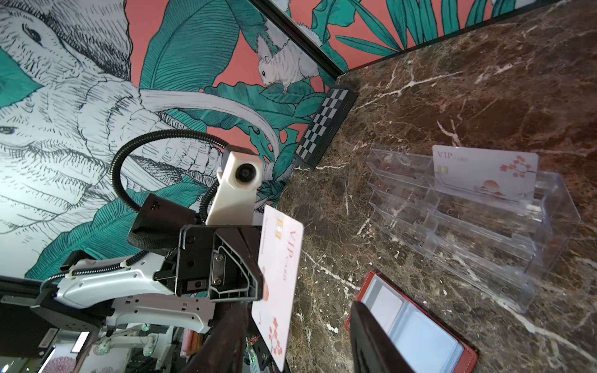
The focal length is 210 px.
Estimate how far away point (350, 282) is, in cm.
39.4
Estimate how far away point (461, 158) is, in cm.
21.4
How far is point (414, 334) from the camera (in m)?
0.272
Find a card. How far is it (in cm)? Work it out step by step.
Pixel: (280, 244)
Endpoints: (267, 346), (284, 214)
Size in pixels = √((284 − 267)² + (346 − 214)²) = 133 px
Actual size ≈ 8.5 cm
Distance from the camera = focal length × actual size ÷ size in pixels = 210 × 8.5 ÷ 133 = 13.4 cm
